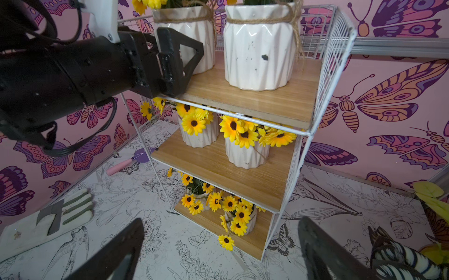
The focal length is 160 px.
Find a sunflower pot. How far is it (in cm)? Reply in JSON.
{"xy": [259, 46], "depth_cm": 16.6}
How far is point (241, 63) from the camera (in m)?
0.182
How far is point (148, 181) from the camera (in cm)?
61.5
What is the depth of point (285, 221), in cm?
47.5
